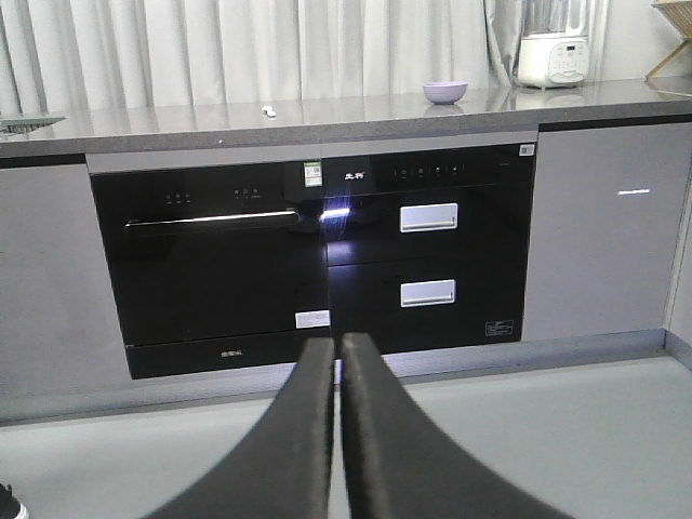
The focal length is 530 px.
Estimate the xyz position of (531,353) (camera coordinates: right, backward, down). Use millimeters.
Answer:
(618, -1698, 367)

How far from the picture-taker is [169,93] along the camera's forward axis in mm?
1900

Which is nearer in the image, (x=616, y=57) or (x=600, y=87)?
(x=600, y=87)

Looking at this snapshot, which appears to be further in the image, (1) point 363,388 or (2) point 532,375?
(2) point 532,375

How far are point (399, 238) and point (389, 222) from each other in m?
0.06

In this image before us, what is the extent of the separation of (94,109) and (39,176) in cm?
67.9

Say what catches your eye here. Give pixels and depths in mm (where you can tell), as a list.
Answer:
- black oven (211,261): 1445 mm
- grey counter (357,118)

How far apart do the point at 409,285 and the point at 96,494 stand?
96.1 cm

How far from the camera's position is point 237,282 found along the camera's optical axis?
4.855 feet

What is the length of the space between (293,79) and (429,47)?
0.50m

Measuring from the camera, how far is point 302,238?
1463 mm

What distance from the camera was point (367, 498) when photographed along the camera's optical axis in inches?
2.94

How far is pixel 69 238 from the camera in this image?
1.37 meters

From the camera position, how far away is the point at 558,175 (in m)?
1.48

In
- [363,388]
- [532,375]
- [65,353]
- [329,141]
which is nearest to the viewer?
[363,388]

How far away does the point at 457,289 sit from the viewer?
5.186 feet

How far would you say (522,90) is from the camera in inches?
72.69

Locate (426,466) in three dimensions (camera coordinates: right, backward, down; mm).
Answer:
(12, -69, 30)
